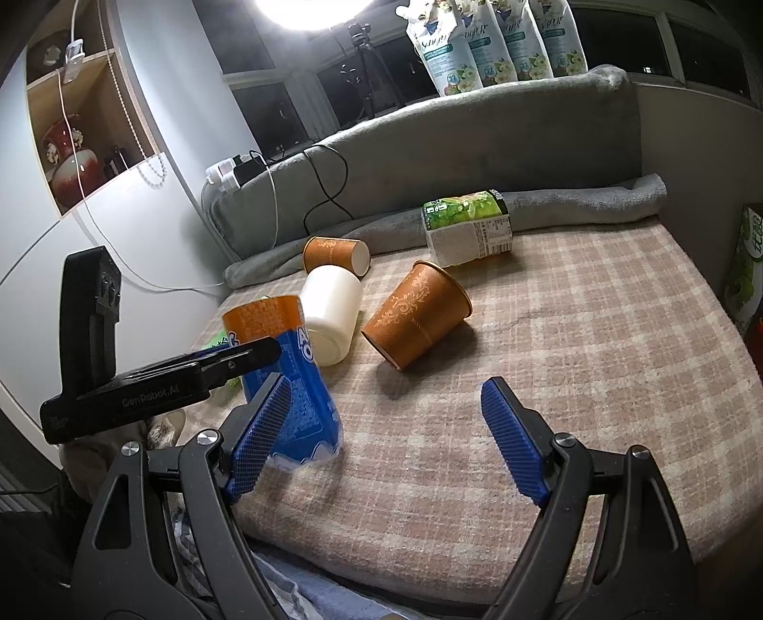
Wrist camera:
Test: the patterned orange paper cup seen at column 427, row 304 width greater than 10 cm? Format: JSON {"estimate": false}
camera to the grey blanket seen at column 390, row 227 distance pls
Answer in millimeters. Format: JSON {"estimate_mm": 433}
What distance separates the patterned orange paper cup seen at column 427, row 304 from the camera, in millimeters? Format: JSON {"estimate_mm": 241}
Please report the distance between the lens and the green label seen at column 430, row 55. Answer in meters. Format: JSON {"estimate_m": 0.368}
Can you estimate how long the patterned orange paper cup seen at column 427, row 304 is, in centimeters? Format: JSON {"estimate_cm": 8.6}
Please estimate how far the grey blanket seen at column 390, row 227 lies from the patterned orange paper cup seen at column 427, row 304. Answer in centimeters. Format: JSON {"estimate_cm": 22.4}
